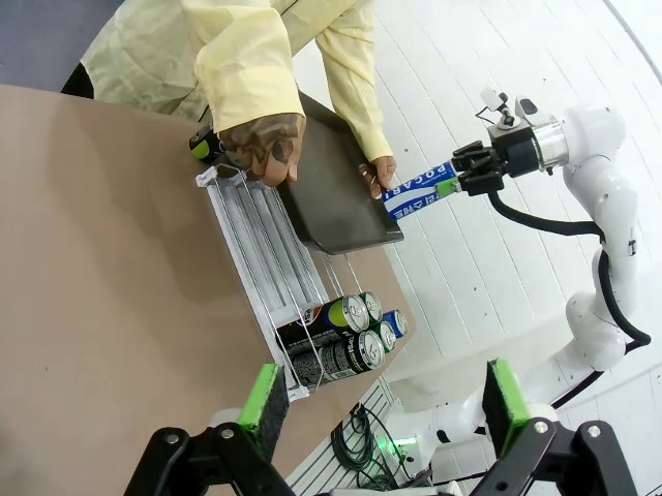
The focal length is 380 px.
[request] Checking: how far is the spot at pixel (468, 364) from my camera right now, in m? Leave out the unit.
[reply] 1.899
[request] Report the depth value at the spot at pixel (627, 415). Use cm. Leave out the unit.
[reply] 145.7
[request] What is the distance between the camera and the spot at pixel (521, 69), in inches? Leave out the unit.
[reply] 64.7
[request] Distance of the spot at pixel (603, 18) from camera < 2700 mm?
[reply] yes
